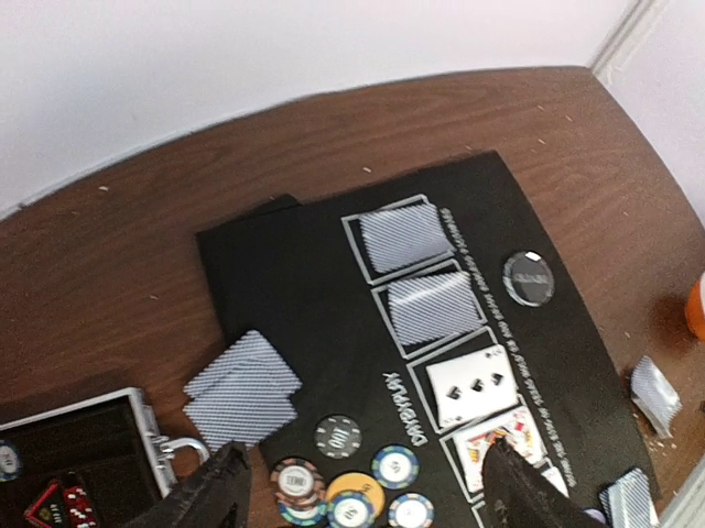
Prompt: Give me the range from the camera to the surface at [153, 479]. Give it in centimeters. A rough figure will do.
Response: approx. 23 centimeters

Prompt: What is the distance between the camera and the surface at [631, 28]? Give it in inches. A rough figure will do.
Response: approx. 20 inches

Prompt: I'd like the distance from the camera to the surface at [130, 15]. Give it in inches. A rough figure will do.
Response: approx. 9 inches

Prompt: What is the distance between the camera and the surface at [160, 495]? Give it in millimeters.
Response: approx. 228 millimeters

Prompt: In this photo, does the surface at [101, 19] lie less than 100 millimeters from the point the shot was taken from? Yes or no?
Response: no

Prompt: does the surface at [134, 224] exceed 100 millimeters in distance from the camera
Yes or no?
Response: yes

